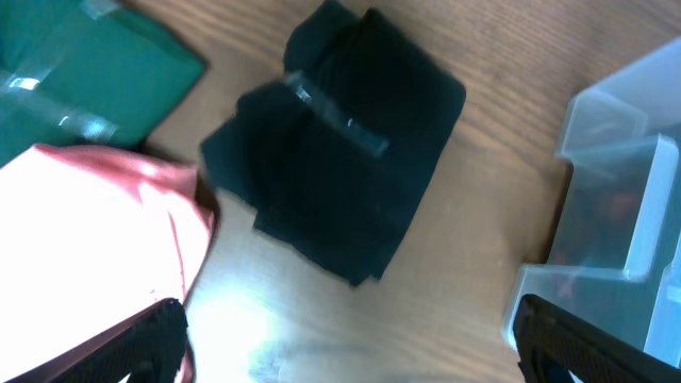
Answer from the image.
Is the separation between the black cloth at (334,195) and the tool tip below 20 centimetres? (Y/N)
Y
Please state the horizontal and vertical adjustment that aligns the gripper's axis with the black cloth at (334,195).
0.5 centimetres left, 2.9 centimetres down
